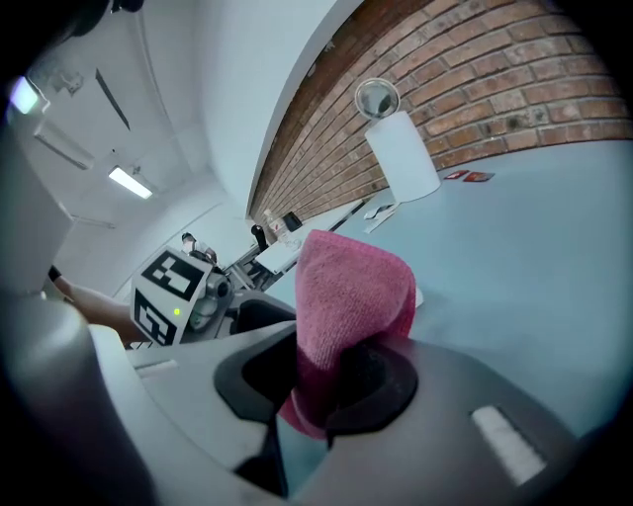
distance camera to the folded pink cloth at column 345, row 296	78 mm
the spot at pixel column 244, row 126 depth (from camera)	897 mm
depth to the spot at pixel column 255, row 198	2265 mm
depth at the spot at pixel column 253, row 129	852 mm
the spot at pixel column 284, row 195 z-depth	1462 mm
